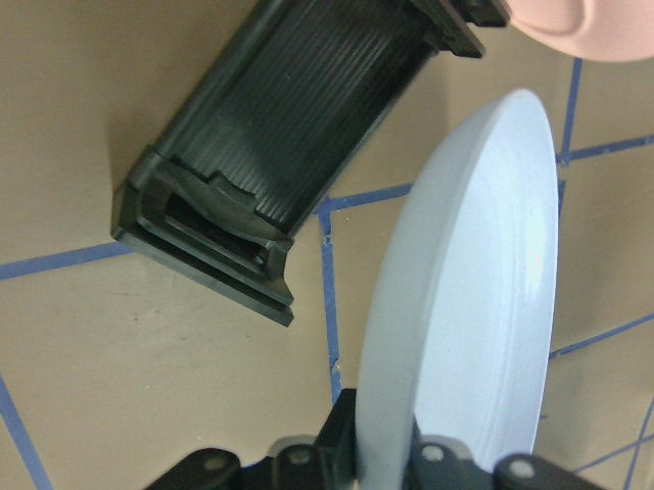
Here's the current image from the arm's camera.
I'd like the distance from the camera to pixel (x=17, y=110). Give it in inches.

10.8 in

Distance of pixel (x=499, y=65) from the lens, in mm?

396 mm

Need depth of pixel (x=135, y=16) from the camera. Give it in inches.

10.9 in

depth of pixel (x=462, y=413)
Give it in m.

0.233 m

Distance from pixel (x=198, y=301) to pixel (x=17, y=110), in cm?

17.6 cm

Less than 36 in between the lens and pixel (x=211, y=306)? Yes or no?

yes

